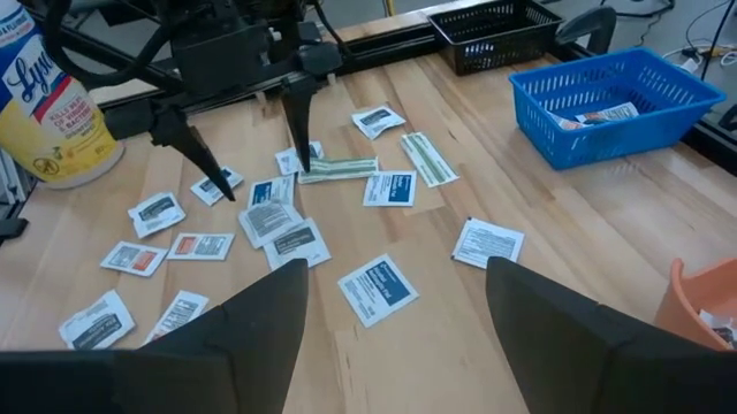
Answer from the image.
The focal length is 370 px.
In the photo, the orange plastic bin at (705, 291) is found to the right of the gripper.
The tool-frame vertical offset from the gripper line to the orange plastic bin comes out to 3 inches down.
